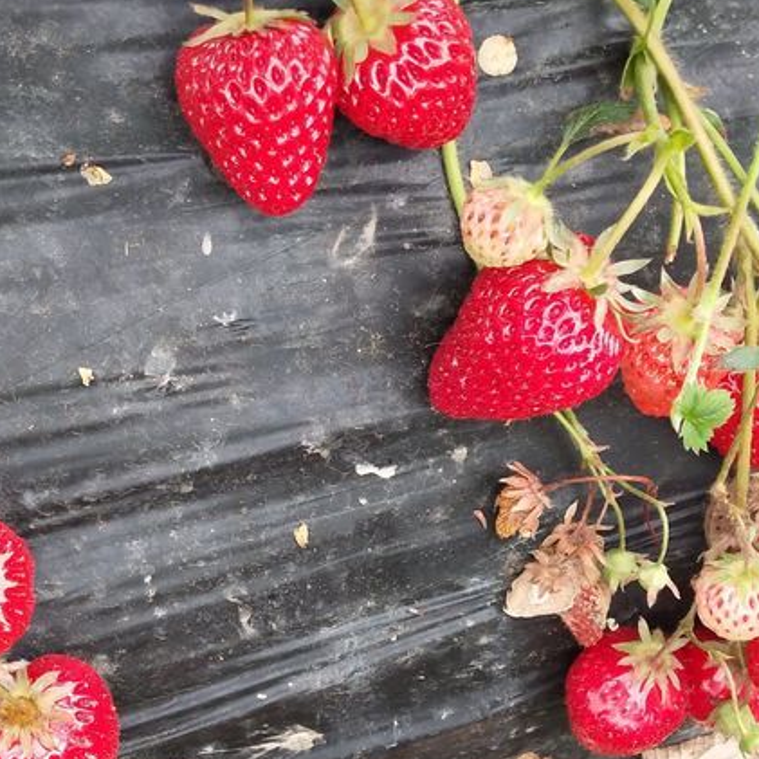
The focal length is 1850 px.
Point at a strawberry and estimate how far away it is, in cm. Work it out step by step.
Location: (260, 103)
Edge pixels: (238, 13), (287, 215)
Apparent size = √((287 - 238)² + (215 - 13)²) = 208 px
Actual size ≈ 3.7 cm
Distance = focal length · actual size / apparent size = 1850 · 3.7 / 208 = 32.9 cm
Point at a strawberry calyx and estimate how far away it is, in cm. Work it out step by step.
Location: (238, 22)
Edge pixels: (182, 42), (305, 13)
Apparent size = √((305 - 182)² + (42 - 13)²) = 126 px
Actual size ≈ 2.2 cm
Distance = focal length · actual size / apparent size = 1850 · 2.2 / 126 = 32.3 cm
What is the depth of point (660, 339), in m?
0.354
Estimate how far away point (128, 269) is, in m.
0.356
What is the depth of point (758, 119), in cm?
38.7
